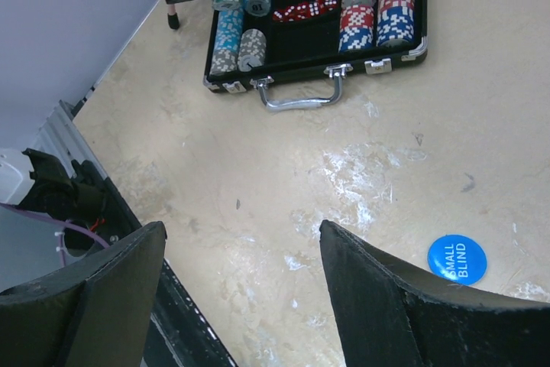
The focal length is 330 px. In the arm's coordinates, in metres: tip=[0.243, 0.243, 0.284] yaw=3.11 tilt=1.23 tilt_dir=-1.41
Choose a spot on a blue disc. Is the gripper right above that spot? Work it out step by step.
Blue disc: pixel (456, 254)
Going straight down, the gripper lands at: (351, 287)
Gap right in the image ≈ 0.106 m
Gap up in the image ≈ 0.027 m
Image right, in the arm's axes = (cos(yaw), sin(yaw)) = (cos(3.11), sin(3.11)) = (-1.000, 0.032)
Image up, in the arm's axes = (-sin(yaw), cos(yaw)) = (-0.032, -1.000)
Move = gap right × image right + gap up × image up = 0.106 × (-1.000, 0.032) + 0.027 × (-0.032, -1.000) = (-0.107, -0.024) m
New position = tip + move = (0.243, 0.243) + (-0.107, -0.024) = (0.136, 0.219) m
Distance to move = √((-0.107)² + (-0.024)²) = 0.110 m
Lined up (within 0.02 m)? 0.110 ≥ 0.02, so no
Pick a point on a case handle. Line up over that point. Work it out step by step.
Case handle: pixel (300, 103)
Going straight down, the gripper lands at: (351, 287)
Gap right in the image ≈ -0.034 m
Gap up in the image ≈ 0.235 m
Image right, in the arm's axes = (cos(yaw), sin(yaw)) = (cos(3.11), sin(3.11)) = (-1.000, 0.032)
Image up, in the arm's axes = (-sin(yaw), cos(yaw)) = (-0.032, -1.000)
Move = gap right × image right + gap up × image up = -0.034 × (-1.000, 0.032) + 0.235 × (-0.032, -1.000) = (0.026, -0.236) m
New position = tip + move = (0.243, 0.243) + (0.026, -0.236) = (0.269, 0.007) m
Distance to move = √(0.026² + (-0.236)²) = 0.237 m
Lined up before the move (within 0.02 m)? 0.237 ≥ 0.02, so no
